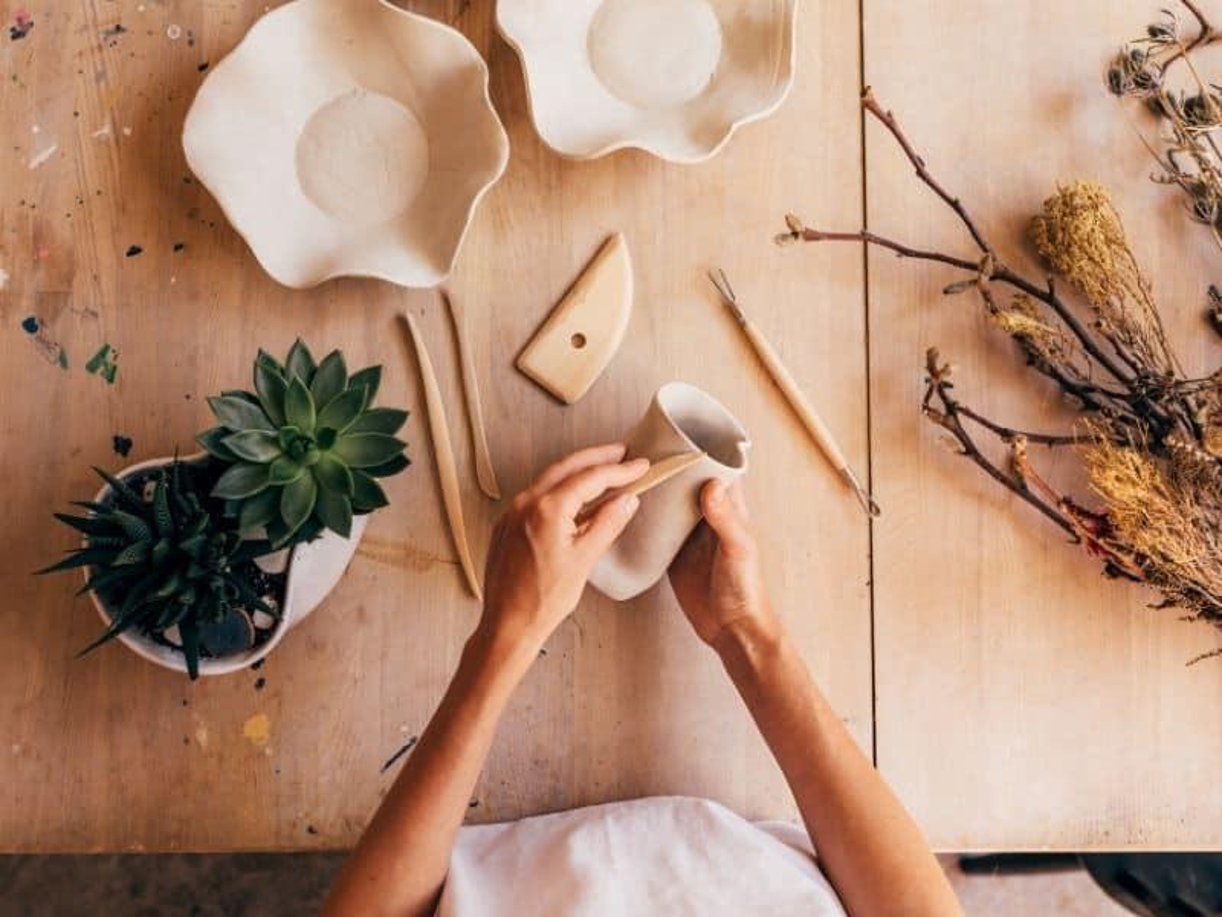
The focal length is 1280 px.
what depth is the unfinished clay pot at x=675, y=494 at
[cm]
78.9 cm
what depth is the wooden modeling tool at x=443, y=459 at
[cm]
85.2 cm
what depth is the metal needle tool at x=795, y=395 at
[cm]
86.2 cm
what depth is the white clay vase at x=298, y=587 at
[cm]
81.0 cm
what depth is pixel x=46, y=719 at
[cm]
83.2 cm
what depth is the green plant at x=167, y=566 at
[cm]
72.3 cm
